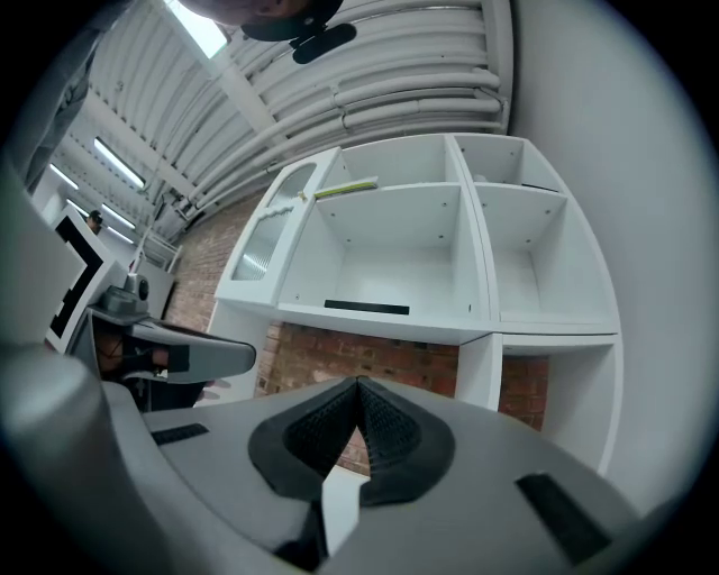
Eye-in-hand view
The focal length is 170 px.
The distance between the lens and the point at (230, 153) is 52.5 inches.
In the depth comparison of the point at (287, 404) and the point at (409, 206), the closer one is the point at (287, 404).
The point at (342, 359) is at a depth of 22.5 inches.
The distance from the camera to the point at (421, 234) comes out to 19.7 inches.
